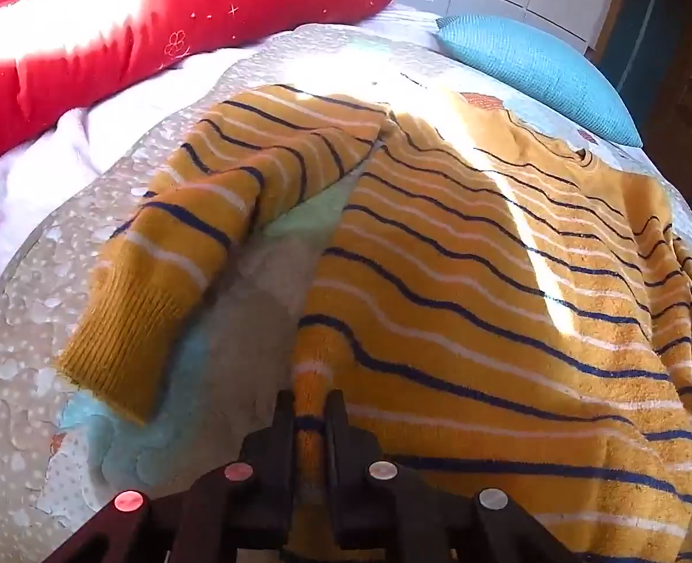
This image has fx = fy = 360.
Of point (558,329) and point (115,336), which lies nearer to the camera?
Point (115,336)
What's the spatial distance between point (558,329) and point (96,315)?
22.7 centimeters
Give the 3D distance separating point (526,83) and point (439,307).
57.6 centimeters
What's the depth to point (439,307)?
17.5 centimeters
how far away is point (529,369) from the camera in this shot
16.4 centimeters
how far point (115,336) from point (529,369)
18.3 centimeters
